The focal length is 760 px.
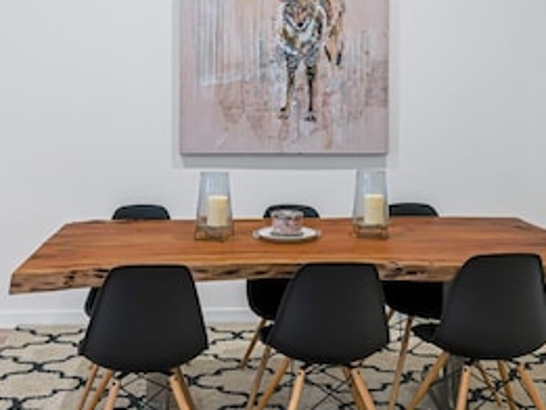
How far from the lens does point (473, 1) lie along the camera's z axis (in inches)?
167

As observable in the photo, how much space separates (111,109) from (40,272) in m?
1.87

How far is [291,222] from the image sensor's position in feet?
9.93

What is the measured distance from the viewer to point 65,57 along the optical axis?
411 centimetres

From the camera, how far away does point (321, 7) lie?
4119 millimetres

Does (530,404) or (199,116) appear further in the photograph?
(199,116)

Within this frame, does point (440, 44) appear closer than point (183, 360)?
No

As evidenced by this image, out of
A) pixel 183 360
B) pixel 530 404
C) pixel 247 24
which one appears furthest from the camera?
pixel 247 24

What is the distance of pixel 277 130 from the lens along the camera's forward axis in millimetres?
4204

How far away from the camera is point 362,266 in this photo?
2501mm

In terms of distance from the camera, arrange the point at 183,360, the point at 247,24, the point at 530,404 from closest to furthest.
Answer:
1. the point at 183,360
2. the point at 530,404
3. the point at 247,24

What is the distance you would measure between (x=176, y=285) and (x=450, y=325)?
0.90 m

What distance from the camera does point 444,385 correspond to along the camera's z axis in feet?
10.5

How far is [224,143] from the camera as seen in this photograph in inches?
165

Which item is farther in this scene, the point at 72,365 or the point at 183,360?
the point at 72,365

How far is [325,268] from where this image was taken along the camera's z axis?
247cm

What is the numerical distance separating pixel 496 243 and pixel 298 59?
5.41ft

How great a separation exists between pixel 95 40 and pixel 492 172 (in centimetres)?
237

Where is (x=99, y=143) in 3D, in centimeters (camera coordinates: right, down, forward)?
(-97, -35, 419)

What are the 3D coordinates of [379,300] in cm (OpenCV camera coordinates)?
(34, 30, 256)

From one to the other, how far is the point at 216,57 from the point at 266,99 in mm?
360

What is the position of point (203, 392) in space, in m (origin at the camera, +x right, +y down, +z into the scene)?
(-0.30, 0.79, 3.39)

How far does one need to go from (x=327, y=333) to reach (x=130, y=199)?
80.0 inches
